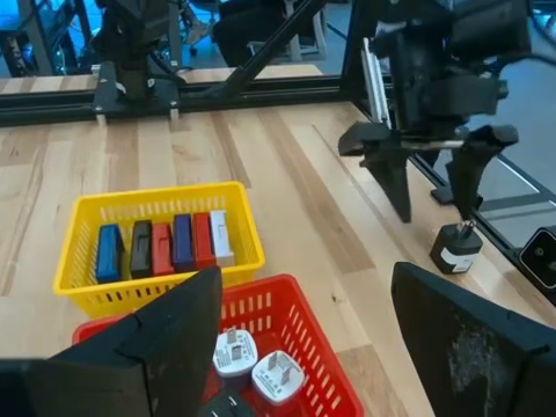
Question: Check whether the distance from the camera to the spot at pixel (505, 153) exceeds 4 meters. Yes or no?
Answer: No.

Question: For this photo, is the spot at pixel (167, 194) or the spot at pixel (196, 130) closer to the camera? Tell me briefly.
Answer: The spot at pixel (167, 194), it seems.

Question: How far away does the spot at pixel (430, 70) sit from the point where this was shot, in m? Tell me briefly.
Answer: Estimated at 0.334 meters.

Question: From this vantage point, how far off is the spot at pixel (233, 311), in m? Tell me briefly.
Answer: Somewhere near 0.280 meters.

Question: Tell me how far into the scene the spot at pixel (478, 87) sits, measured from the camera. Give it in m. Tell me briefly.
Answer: Estimated at 0.312 meters.

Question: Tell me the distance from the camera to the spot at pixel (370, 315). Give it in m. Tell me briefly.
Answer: 0.326 meters from the camera.

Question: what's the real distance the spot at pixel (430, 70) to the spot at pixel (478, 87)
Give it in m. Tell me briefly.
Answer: Approximately 0.045 meters.

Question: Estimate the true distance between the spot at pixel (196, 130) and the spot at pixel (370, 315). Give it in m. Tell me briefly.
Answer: The distance is about 0.377 meters.

